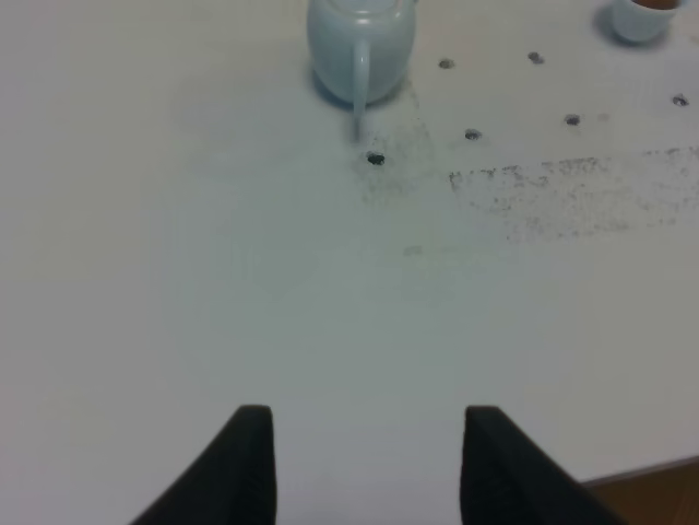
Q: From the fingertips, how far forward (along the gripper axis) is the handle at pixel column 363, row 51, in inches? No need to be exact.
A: 13
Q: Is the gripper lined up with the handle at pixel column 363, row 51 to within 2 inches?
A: yes
